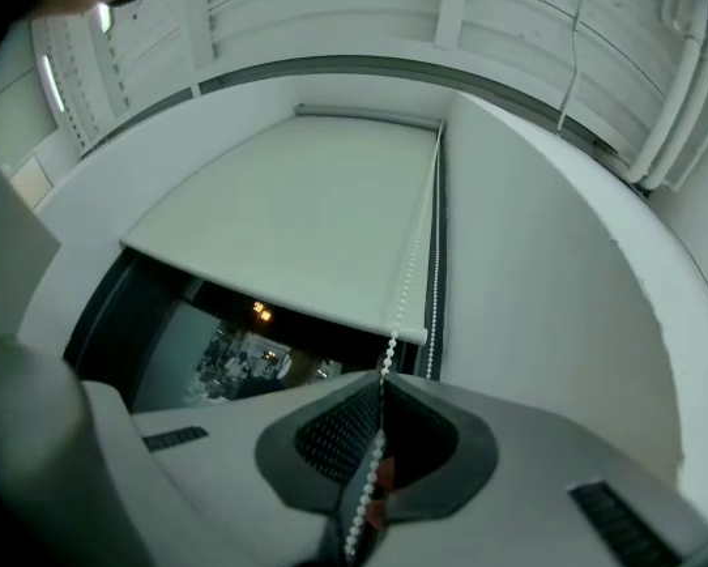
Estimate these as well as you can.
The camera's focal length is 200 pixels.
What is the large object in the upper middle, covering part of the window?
A pale roller blind

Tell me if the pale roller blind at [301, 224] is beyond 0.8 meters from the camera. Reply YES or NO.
NO.

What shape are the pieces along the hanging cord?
They are small and round, like beads.

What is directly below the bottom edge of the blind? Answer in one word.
Window

